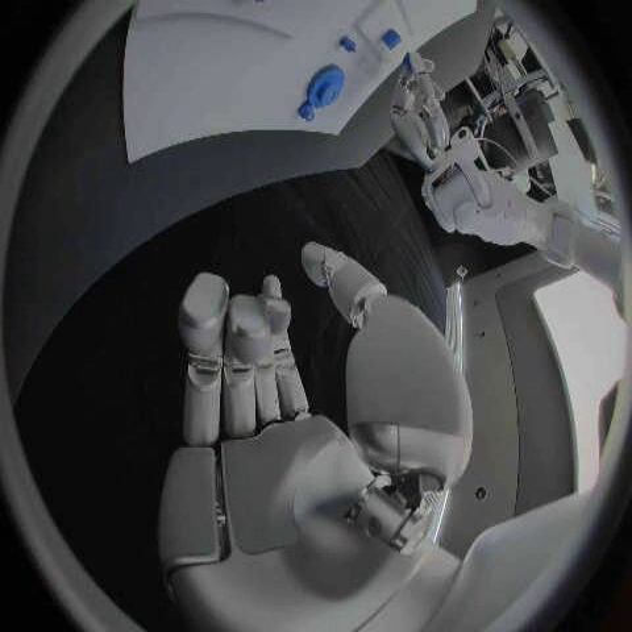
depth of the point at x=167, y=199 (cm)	16.9
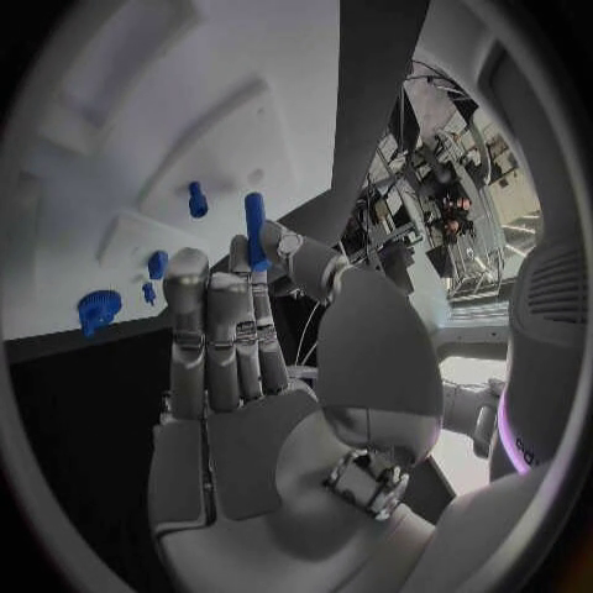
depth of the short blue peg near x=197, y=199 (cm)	9.7
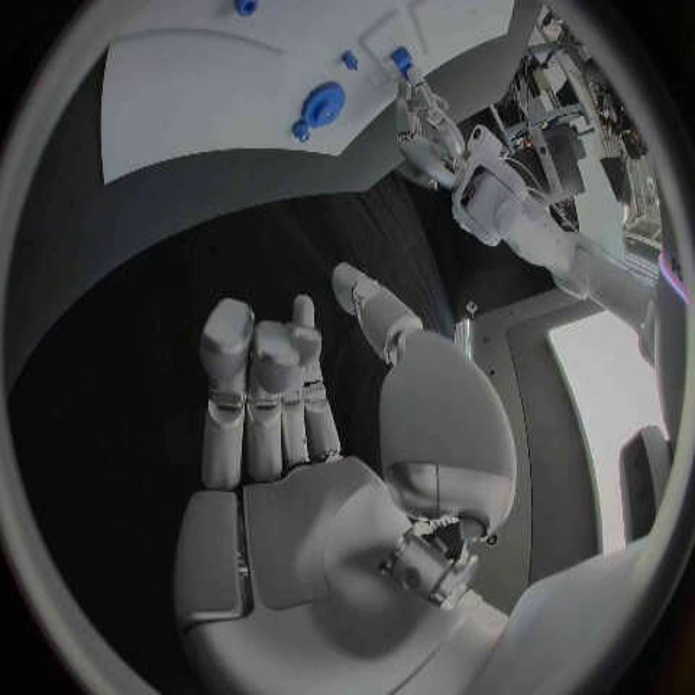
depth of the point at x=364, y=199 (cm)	134.8
